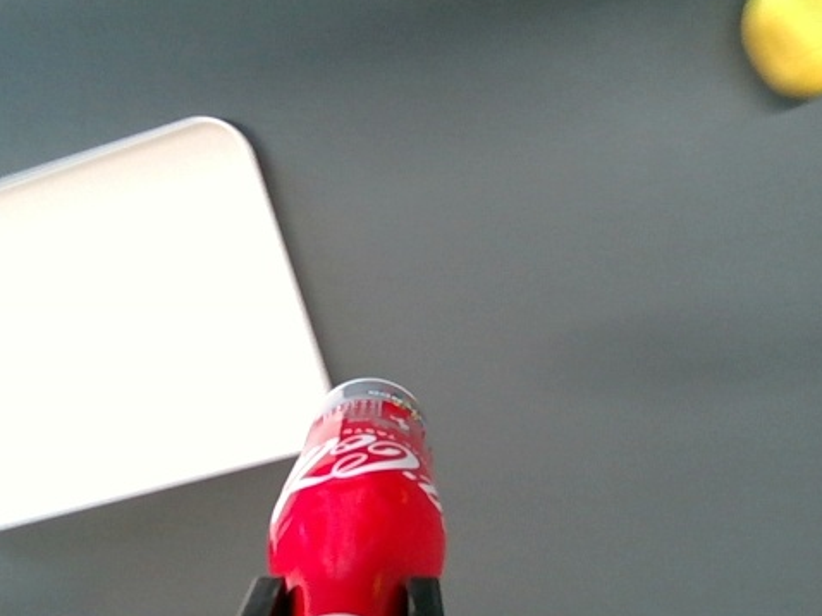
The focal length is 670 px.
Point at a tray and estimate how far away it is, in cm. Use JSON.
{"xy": [64, 326], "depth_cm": 52.9}
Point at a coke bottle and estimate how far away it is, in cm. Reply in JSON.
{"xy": [358, 532], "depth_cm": 14.9}
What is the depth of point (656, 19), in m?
0.45
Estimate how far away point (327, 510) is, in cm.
15.6
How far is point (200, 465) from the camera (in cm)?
55.8
